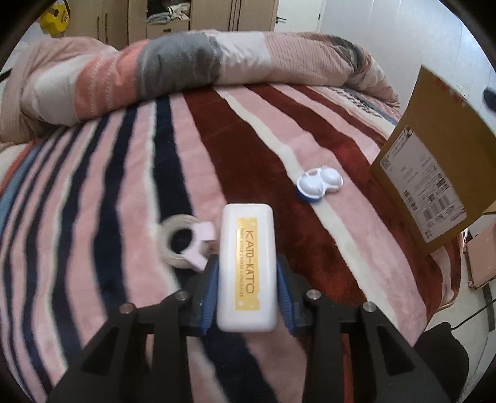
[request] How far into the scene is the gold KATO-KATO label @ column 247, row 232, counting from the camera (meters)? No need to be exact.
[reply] 0.12 m
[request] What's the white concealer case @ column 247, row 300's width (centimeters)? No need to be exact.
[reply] 3 cm
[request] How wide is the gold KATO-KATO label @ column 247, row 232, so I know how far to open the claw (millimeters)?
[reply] 13 mm
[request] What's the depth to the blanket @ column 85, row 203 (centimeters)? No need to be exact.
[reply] 16 cm
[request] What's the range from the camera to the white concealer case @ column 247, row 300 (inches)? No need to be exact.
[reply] 4 in
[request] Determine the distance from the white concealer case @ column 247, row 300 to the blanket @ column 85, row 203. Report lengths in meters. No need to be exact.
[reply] 0.20 m
